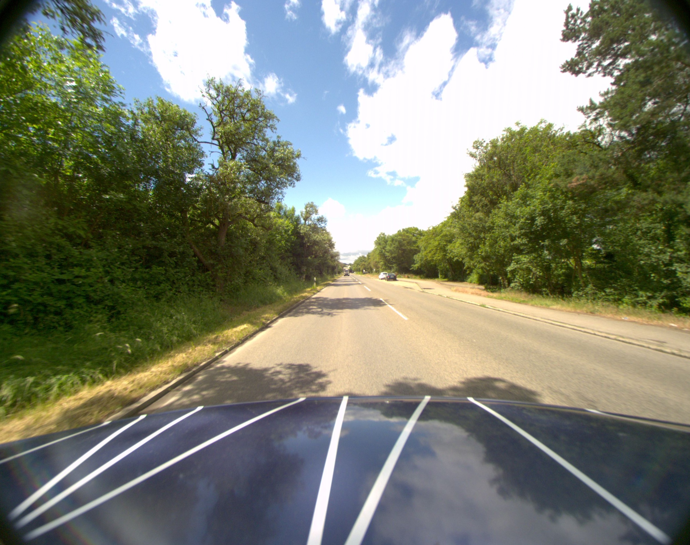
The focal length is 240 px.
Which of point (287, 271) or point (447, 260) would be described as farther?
point (447, 260)

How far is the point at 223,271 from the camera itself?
10.9 metres

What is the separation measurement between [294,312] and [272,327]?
9.54 ft

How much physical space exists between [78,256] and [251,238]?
7519 millimetres

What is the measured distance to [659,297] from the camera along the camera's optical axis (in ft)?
25.9

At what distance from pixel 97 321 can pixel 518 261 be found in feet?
58.6

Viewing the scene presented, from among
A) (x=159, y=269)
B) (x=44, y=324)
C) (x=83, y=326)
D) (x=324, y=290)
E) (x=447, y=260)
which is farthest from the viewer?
(x=447, y=260)

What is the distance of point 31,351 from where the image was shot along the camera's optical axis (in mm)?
4237

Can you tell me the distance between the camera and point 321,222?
3094 centimetres

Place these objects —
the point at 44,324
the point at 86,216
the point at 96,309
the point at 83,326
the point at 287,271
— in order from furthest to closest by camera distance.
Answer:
the point at 287,271 → the point at 86,216 → the point at 96,309 → the point at 83,326 → the point at 44,324

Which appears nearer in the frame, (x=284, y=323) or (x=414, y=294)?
(x=284, y=323)

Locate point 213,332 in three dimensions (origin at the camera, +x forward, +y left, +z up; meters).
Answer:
(7.65, 4.19, -1.82)

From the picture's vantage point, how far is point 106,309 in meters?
5.98

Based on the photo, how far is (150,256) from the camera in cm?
964

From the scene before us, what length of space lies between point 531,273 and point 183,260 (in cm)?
1856

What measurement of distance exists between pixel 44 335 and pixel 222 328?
12.6 feet

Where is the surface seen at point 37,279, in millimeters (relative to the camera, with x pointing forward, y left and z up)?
(5176, 6593, -101)

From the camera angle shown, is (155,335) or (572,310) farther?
(572,310)

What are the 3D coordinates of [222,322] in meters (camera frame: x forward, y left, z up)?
(8.78, 4.50, -1.70)

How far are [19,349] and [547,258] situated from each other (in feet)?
62.3

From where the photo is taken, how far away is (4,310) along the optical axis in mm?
4510

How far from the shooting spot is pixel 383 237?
63820 millimetres

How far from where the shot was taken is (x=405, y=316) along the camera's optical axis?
28.3 ft
